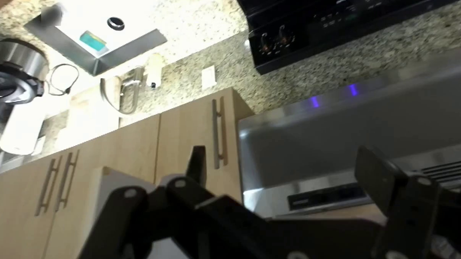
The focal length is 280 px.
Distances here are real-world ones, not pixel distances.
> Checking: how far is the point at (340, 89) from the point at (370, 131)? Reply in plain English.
roughly 91 mm
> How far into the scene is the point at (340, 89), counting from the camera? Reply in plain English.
Its depth is about 465 mm.
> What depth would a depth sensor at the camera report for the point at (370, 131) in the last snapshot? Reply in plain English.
477 mm from the camera.
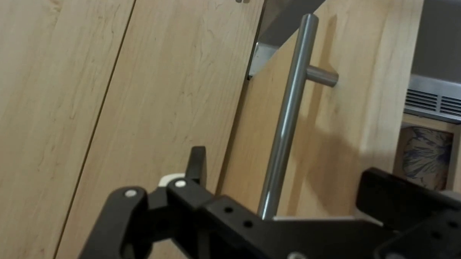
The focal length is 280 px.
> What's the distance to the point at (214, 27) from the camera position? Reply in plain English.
About 534 mm from the camera.
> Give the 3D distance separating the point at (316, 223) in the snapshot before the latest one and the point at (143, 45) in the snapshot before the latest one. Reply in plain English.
Best guess: 1445 mm.
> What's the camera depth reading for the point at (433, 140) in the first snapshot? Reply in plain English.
479 mm from the camera.
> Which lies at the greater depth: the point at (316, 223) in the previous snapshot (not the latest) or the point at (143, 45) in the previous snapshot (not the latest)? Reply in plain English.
That would be the point at (143, 45) in the previous snapshot (not the latest).
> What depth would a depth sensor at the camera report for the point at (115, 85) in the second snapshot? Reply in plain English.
533 mm.
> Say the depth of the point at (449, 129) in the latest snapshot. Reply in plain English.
Close to 497 mm.
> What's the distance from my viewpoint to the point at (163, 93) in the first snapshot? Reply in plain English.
Around 1389 mm.
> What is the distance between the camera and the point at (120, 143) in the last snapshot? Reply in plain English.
It's about 516 mm away.
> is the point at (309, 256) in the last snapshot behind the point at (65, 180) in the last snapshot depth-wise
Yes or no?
no
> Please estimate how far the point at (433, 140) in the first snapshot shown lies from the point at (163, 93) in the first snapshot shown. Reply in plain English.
Approximately 1154 mm.
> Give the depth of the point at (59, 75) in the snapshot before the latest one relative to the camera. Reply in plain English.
It's about 1519 mm away.
